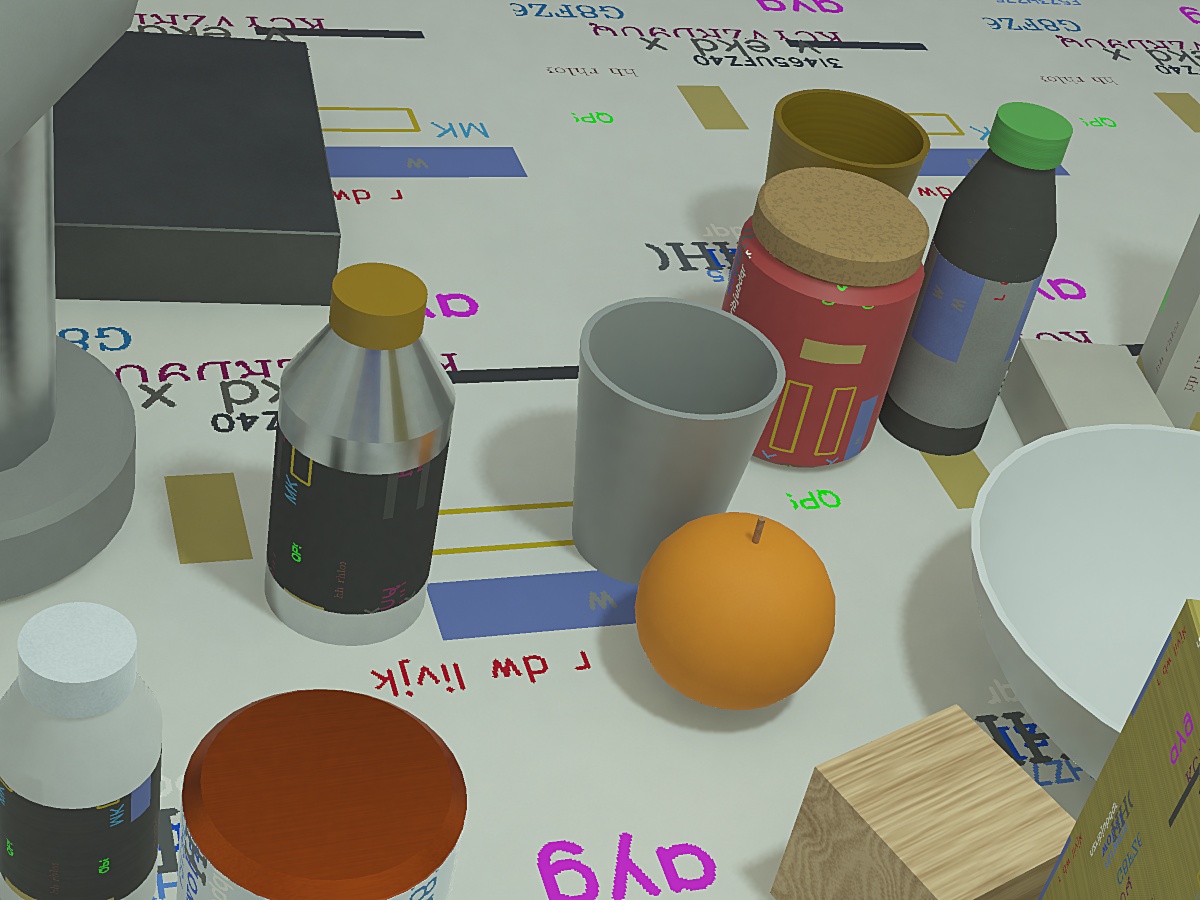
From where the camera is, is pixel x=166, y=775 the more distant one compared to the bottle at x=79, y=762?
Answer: Yes
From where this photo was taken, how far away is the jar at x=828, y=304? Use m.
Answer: About 0.701 m
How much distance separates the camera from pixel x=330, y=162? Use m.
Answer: About 0.887 m
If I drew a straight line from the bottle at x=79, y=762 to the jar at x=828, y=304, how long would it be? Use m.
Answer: About 0.344 m
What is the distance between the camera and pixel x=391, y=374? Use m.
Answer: About 0.577 m
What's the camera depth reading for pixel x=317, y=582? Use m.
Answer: About 0.615 m
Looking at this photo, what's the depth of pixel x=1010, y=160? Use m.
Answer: About 0.706 m
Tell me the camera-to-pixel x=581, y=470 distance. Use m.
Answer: About 0.667 m
